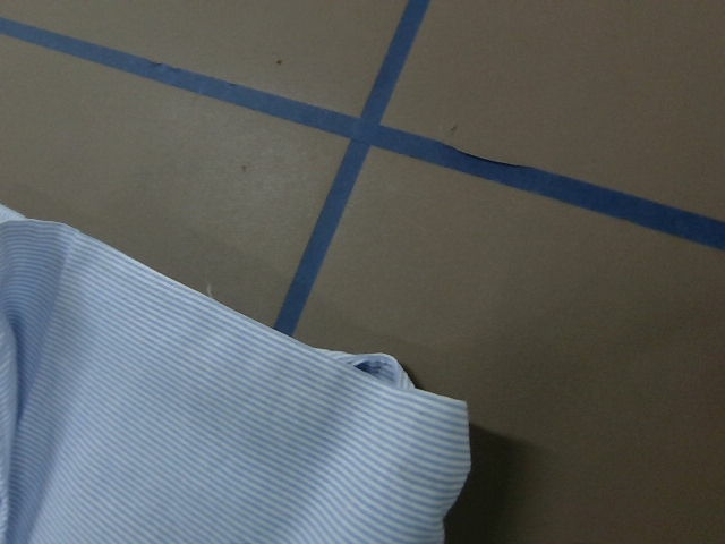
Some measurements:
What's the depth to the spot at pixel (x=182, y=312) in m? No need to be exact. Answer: about 0.23 m
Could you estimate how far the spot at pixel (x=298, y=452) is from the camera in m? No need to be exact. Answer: about 0.20 m
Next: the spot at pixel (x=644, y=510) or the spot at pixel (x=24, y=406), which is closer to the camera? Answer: the spot at pixel (x=644, y=510)
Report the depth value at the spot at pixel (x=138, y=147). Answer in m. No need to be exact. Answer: about 0.27 m
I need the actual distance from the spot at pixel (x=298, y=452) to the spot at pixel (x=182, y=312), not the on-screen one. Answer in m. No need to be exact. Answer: about 0.08 m
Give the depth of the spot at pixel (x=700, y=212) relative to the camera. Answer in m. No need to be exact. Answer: about 0.19 m
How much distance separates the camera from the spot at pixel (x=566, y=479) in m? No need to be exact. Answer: about 0.19 m
